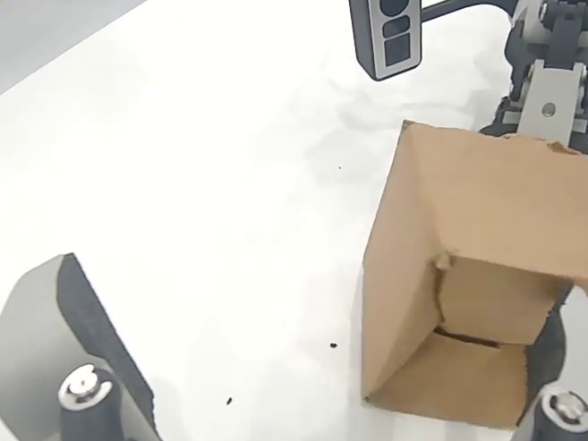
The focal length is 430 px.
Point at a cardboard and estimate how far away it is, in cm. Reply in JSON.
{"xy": [483, 231], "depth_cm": 12.0}
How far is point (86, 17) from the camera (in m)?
1.57
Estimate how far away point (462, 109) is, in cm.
33.0
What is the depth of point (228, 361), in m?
0.18
